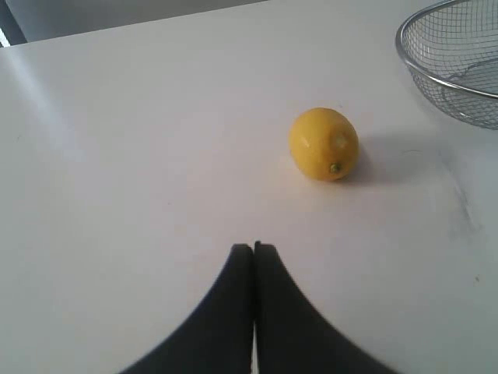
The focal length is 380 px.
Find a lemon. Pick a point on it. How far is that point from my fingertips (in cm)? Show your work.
Where the fingertips would meet: pixel (253, 272), depth: about 12.0 cm
Lemon: pixel (324, 143), depth: about 28.2 cm
Forward = object depth - fingertip depth = 28.2 - 12.0 = 16.2 cm
Right of the fingertips: about 5.5 cm
Down from the fingertips: about -5.1 cm
Total distance = sqrt(forward^2 + right^2 + down^2) = sqrt(16.2^2 + 5.5^2 + (-5.1)^2) = 17.9 cm
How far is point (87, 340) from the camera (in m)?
0.238
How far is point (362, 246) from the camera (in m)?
0.266
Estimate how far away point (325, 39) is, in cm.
51.5
